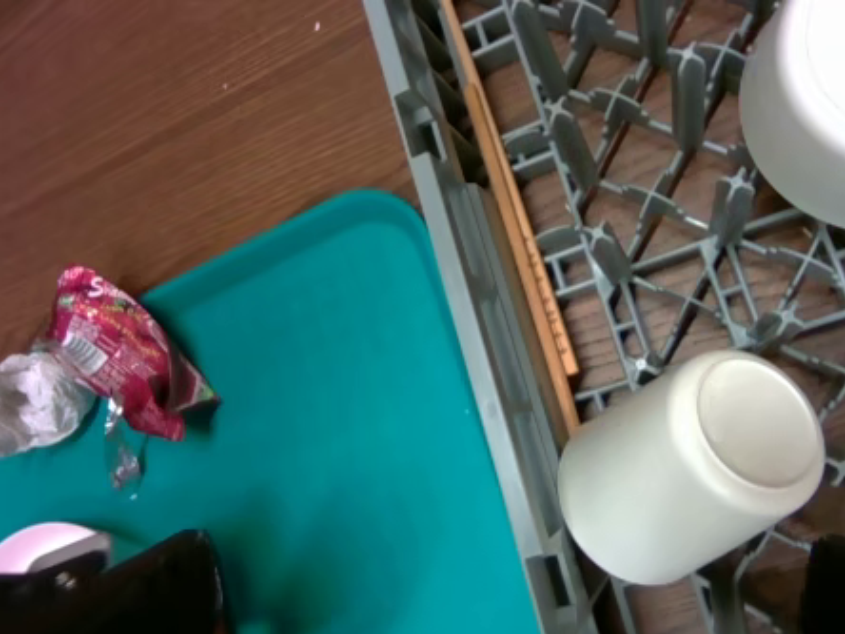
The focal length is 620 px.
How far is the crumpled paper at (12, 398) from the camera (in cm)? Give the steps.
Actual span ≈ 5.9 cm
Edges: (3, 361), (25, 451)
Apparent span = √((25 − 3)² + (451 − 361)²) = 93 px
Distance from the camera = focal length × actual span / apparent span = 620 × 5.9 / 93 = 39.3 cm
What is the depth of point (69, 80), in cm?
45.4
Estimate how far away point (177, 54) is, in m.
0.43
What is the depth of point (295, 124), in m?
0.39
